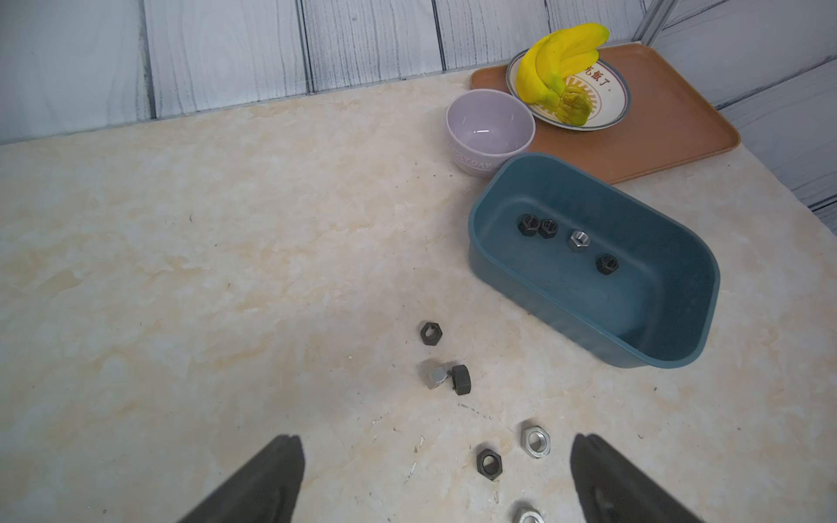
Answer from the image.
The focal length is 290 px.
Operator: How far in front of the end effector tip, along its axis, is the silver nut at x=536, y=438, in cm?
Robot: 11.9 cm
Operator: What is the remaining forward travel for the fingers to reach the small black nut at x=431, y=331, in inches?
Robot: 7.4 in
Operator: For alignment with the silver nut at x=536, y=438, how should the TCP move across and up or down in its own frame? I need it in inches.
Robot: right by 4.0 in, down by 6.4 in
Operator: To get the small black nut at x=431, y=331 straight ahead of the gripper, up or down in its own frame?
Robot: down
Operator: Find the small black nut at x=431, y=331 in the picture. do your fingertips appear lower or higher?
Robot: lower
